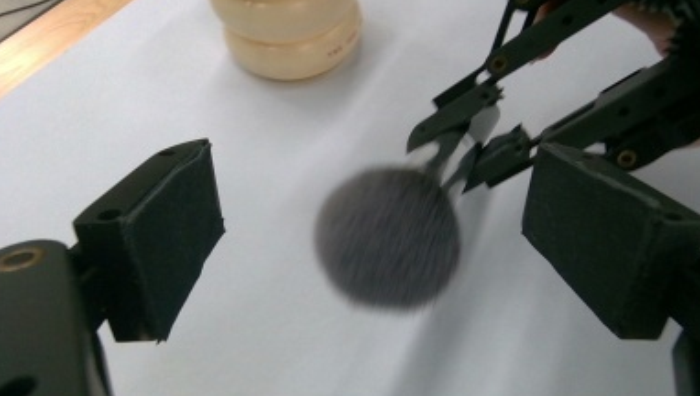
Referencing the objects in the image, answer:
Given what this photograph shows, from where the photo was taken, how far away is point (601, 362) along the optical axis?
190mm

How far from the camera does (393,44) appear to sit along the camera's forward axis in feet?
0.999

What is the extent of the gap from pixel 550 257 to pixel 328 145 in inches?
7.22

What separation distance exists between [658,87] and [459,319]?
0.429 feet

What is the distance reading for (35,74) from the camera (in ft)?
1.033

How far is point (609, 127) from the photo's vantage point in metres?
0.142

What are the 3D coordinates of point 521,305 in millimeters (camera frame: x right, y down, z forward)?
(89, 56, 204)

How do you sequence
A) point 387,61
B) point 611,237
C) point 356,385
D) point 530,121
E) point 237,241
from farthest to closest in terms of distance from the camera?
point 387,61 > point 530,121 > point 237,241 > point 356,385 > point 611,237

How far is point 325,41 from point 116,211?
224 mm

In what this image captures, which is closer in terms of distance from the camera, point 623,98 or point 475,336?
point 623,98

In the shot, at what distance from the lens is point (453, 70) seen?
0.288 m

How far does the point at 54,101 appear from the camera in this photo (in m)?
0.298

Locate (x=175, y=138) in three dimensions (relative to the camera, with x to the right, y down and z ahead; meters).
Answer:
(-0.120, -0.041, 0.273)

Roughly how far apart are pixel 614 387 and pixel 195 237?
0.202m

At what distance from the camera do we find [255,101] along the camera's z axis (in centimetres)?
28.4

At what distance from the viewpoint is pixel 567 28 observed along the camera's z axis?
0.138m

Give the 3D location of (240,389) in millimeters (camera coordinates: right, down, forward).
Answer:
(-53, 93, 192)

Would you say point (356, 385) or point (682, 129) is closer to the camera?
point (682, 129)

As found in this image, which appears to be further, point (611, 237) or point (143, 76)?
point (143, 76)

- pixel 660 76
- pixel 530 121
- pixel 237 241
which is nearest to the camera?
pixel 660 76

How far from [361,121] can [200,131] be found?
11.1cm

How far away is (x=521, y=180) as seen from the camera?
241 millimetres
